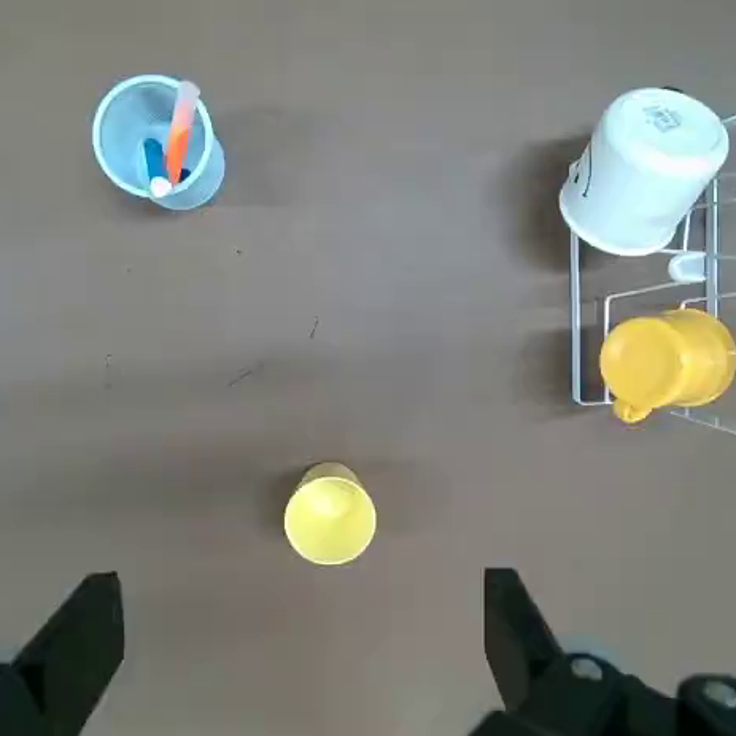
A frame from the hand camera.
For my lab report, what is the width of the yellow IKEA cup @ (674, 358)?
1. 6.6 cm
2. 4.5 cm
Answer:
1. 6.6 cm
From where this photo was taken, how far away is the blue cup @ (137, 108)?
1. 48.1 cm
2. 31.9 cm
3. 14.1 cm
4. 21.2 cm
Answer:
1. 48.1 cm
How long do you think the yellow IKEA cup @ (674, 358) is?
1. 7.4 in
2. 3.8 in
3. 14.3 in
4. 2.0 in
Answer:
2. 3.8 in
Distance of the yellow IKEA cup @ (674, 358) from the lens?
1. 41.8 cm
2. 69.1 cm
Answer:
1. 41.8 cm
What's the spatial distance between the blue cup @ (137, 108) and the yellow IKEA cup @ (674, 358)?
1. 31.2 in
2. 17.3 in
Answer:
2. 17.3 in
